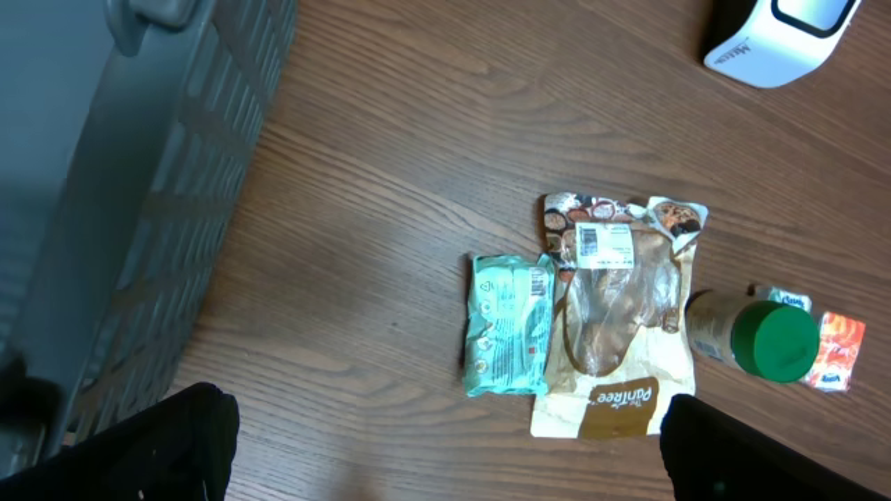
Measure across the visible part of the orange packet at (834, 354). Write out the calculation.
Real size ≈ 7.7 cm
Endpoints: (823, 390), (846, 317)
Apparent size = √((846 − 823)² + (390 − 317)²) = 77 px
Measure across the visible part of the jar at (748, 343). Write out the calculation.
Real size ≈ 6.0 cm
Endpoints: (742, 369), (759, 300)
Apparent size = √((759 − 742)² + (369 − 300)²) = 71 px
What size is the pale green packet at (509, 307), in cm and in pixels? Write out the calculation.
Real size ≈ 11.4 cm
Endpoints: (506, 393), (512, 257)
Apparent size = √((512 − 506)² + (393 − 257)²) = 136 px
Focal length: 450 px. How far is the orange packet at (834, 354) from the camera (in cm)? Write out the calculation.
Distance = focal length × real size ÷ apparent size = 450 × 7.7 ÷ 77 = 45.0 cm
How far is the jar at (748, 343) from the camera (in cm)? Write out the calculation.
Distance = focal length × real size ÷ apparent size = 450 × 6.0 ÷ 71 = 38.0 cm
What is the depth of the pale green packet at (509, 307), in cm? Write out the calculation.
Distance = focal length × real size ÷ apparent size = 450 × 11.4 ÷ 136 = 37.7 cm
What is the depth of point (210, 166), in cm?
21.4
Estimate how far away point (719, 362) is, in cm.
45.6
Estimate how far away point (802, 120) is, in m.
0.459
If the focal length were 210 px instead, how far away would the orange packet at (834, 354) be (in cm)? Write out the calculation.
Distance = focal length × real size ÷ apparent size = 210 × 7.7 ÷ 77 = 21.0 cm
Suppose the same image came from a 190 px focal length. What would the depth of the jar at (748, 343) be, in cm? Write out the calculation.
Distance = focal length × real size ÷ apparent size = 190 × 6.0 ÷ 71 = 16.1 cm
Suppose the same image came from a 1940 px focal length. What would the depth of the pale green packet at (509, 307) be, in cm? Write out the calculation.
Distance = focal length × real size ÷ apparent size = 1940 × 11.4 ÷ 136 = 162.6 cm
